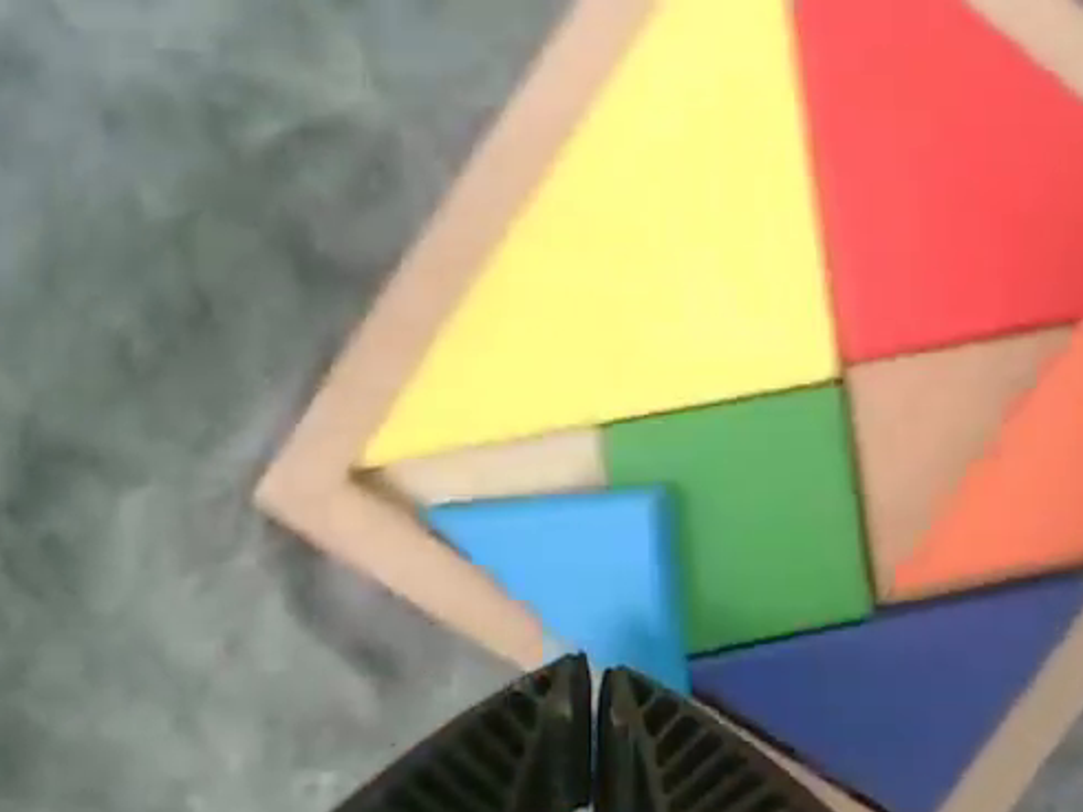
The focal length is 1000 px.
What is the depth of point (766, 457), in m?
0.153
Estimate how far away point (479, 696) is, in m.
0.159
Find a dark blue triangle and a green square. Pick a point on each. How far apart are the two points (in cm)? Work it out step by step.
Dark blue triangle: at (916, 685), depth ~ 16.0 cm
Green square: at (748, 508), depth ~ 15.4 cm
Offset across the image ~ 3.9 cm
Depth offset = 16.0 - 15.4 = 0.6 cm
Straight-line distance = sqrt(offset across the image**2 + depth offset**2) = sqrt(3.9**2 + 0.6**2) = 3.9 cm
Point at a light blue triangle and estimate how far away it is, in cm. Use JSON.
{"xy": [572, 574], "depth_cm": 15.0}
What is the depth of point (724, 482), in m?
0.153
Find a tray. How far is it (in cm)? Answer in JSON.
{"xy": [413, 332], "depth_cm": 14.6}
